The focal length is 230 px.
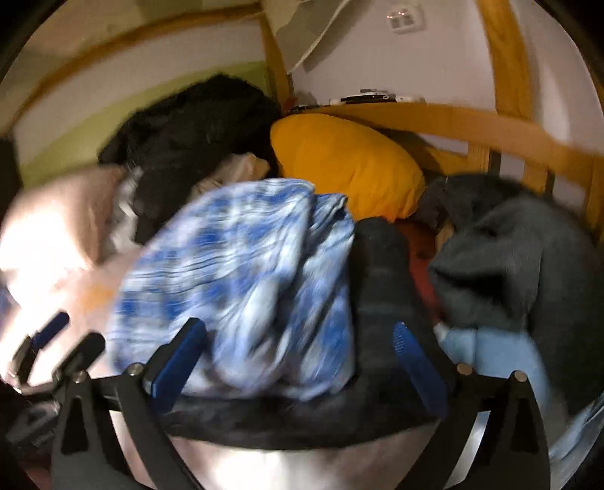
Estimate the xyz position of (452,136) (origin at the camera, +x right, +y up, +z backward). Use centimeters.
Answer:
(28.2, 22.0, -31.8)

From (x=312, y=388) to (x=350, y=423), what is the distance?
0.034 meters

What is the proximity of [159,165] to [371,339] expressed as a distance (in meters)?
0.667

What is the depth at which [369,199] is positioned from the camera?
38.8 centimetres

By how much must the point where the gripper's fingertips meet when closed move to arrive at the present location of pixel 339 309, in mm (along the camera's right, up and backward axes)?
(22, 5, -2)

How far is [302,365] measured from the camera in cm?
11.2

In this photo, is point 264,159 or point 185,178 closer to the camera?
point 185,178

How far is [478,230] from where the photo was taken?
0.520 ft

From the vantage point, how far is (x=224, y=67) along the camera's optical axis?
0.790 meters

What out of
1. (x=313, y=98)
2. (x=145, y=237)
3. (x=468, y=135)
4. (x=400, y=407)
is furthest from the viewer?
(x=313, y=98)

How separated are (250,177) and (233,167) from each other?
6.2cm

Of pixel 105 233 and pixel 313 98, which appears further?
pixel 313 98

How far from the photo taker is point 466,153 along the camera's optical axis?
13.26 inches

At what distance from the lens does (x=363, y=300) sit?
0.159m

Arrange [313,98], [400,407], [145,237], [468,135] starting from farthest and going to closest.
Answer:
1. [313,98]
2. [145,237]
3. [468,135]
4. [400,407]

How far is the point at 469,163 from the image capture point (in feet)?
1.101

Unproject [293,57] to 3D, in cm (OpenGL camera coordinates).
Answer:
(-2.1, 78.6, -67.0)

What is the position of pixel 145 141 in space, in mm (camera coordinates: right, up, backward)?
(-557, 411, -628)

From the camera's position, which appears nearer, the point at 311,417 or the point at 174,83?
the point at 311,417

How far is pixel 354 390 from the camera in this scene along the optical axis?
118mm

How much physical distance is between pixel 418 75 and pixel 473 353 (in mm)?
604

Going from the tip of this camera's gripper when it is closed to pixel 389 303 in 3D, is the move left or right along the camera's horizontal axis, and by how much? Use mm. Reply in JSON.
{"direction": "right", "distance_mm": 63}

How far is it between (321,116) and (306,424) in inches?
23.65

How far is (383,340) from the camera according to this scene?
13.3 cm

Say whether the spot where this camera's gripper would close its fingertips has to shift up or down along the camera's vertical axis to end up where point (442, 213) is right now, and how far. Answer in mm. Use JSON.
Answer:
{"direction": "up", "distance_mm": 107}

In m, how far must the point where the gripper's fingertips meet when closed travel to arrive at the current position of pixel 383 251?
0.118

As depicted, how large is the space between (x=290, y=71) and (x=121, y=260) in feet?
3.057
